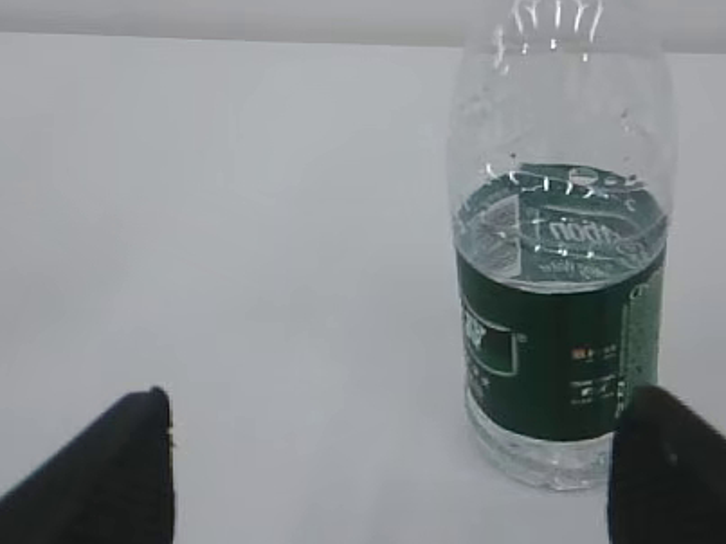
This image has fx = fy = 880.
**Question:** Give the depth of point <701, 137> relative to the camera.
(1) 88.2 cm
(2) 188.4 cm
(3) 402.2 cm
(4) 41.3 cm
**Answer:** (4)

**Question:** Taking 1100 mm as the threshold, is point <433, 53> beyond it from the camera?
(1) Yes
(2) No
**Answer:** (2)

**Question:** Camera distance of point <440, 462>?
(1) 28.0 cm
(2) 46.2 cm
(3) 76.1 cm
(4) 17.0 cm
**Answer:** (1)

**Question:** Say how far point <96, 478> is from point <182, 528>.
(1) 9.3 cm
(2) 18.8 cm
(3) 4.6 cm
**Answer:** (2)

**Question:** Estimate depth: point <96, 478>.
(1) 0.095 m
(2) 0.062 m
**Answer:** (1)

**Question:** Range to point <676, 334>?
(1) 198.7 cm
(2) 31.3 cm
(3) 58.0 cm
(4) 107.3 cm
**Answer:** (2)

